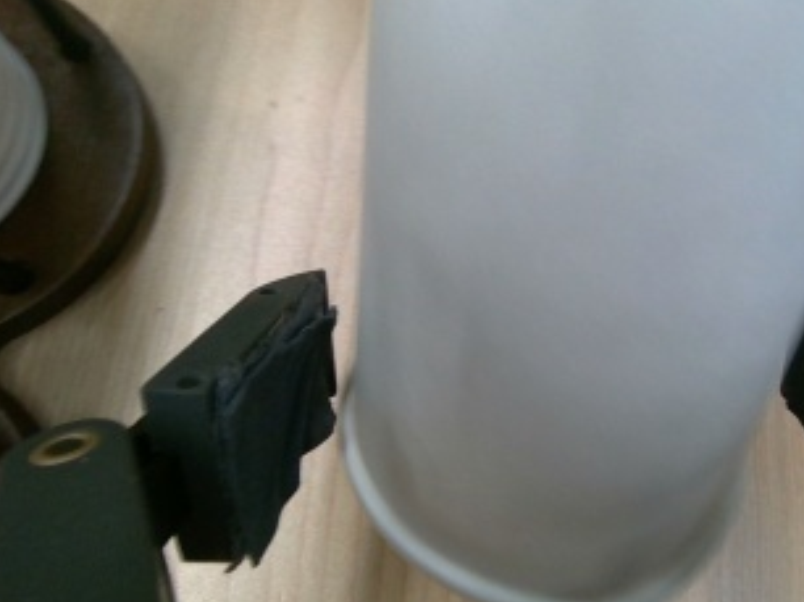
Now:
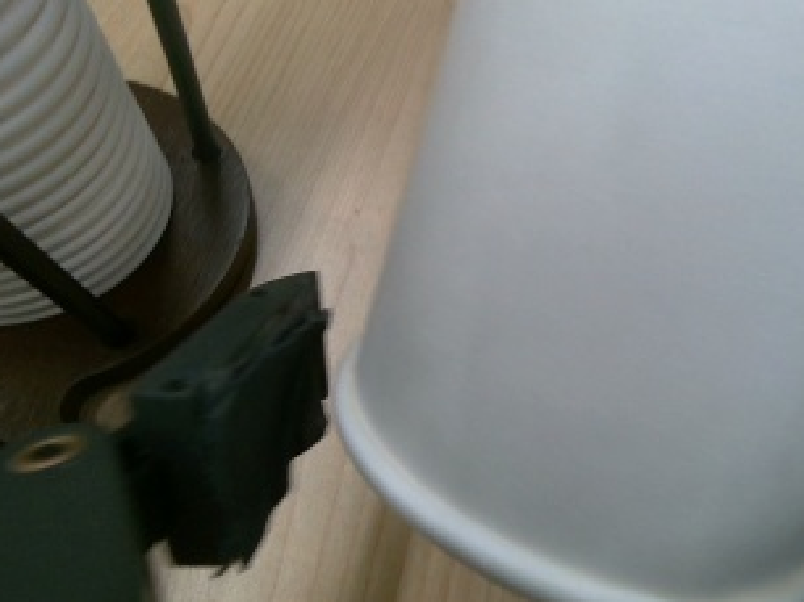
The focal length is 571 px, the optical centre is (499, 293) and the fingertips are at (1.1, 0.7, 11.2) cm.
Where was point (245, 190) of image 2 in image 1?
[134, 92]
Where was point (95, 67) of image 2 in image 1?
out of view
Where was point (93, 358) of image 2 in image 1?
out of view
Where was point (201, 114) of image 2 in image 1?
[48, 2]
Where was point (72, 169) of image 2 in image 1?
out of view
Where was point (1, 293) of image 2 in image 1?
out of view
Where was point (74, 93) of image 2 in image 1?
out of view
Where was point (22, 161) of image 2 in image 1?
out of view
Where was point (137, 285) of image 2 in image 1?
[21, 223]
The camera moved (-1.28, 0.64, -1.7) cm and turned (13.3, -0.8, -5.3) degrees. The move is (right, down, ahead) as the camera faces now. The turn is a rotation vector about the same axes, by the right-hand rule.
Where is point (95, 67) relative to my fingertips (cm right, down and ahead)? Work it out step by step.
Match in image 1: out of view, so can't triangulate
Depth ≈ 12.7 cm
Right of the camera = (x - centre x) × depth / focal length = (95 - 499) × 12.7 / 571 = -9.0 cm
Down from the camera = (y - centre y) × depth / focal length = (67 - 293) × 12.7 / 571 = -5.0 cm
From the fingertips = (right, down, depth) - fingertips = (-9.0, -5.0, 12.7) - (1.1, 0.7, 11.2) = (-10.1, -5.7, 1.5) cm
If I closed now, would that point be between the fingertips? no
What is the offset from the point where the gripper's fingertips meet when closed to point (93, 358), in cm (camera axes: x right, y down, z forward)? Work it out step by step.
Match in image 1: out of view, so can't triangulate
Depth ≈ 14.9 cm
Right of the camera = (x - centre x) × depth / focal length = (93 - 499) × 14.9 / 571 = -10.6 cm
Down from the camera = (y - centre y) × depth / focal length = (358 - 293) × 14.9 / 571 = 1.7 cm
From the fingertips = (right, down, depth) - fingertips = (-10.6, 1.7, 14.9) - (1.1, 0.7, 11.2) = (-11.7, 1.0, 3.7) cm
If I closed now, would that point be between the fingertips? no
